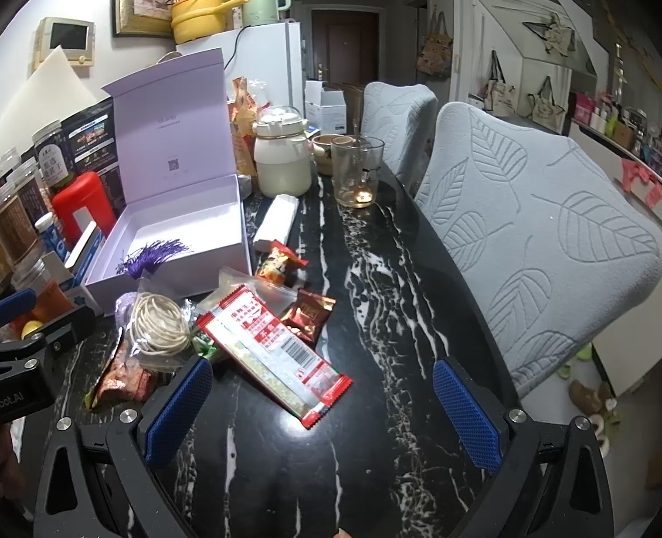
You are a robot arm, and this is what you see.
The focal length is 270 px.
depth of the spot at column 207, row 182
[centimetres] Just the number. 42.2
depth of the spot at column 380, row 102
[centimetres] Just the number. 74.7
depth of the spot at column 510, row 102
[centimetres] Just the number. 141.8
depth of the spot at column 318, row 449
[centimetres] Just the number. 17.8
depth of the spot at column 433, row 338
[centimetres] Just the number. 25.7
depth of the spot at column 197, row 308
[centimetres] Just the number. 25.8
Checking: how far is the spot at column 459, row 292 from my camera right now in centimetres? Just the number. 30.5
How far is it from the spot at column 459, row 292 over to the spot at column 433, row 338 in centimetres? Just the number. 8.3
